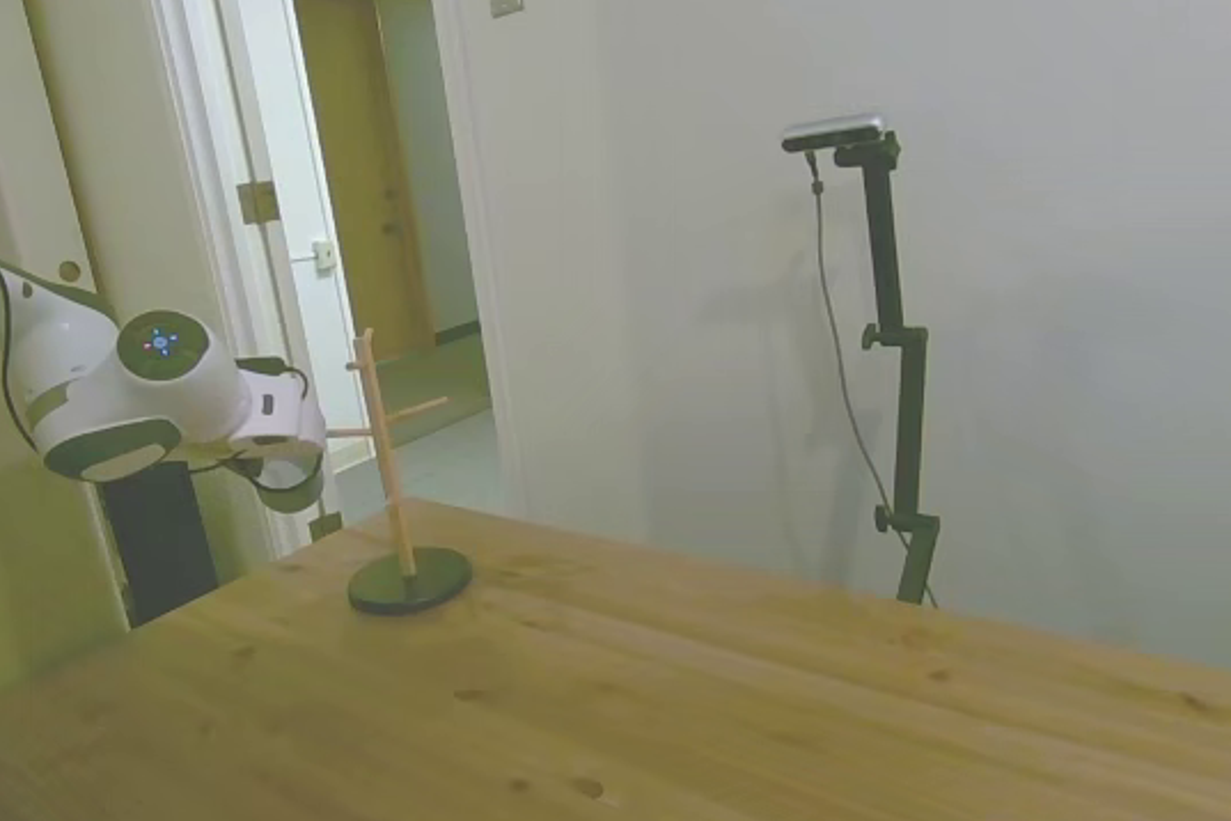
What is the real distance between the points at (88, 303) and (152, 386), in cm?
13.5
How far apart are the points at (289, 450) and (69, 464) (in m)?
0.237
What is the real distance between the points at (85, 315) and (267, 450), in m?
0.229
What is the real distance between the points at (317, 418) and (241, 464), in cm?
12.9
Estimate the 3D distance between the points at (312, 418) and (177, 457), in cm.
15.4
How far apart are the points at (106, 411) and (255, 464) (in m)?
0.269
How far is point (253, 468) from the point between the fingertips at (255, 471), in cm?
4.6
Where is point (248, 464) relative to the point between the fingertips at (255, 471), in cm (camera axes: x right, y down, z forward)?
1.1, -1.3, -5.9
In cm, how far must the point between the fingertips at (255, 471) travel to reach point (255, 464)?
6.2
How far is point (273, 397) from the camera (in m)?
0.893
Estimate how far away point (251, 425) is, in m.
0.874
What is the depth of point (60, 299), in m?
0.782
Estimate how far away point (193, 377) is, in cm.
75.3
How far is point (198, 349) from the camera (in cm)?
75.6
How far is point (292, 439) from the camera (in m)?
0.888
